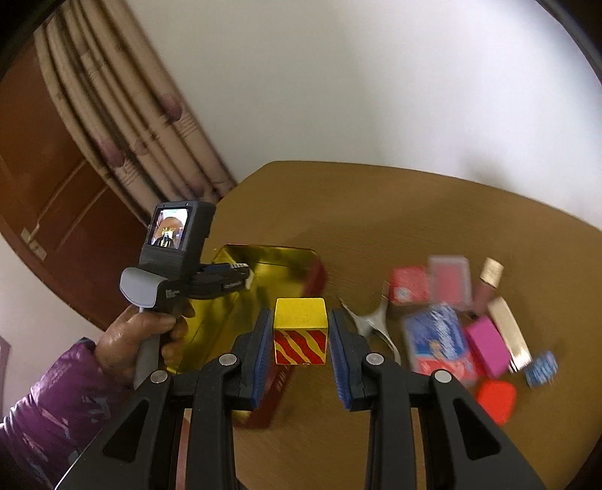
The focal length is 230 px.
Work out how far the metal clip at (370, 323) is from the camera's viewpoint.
25.7 cm
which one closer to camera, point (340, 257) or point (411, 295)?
Point (411, 295)
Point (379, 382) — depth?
6.5 cm
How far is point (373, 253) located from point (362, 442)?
25.5 cm
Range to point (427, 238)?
31.0 cm
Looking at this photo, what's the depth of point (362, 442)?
17.9 cm
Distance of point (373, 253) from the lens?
33.4 cm
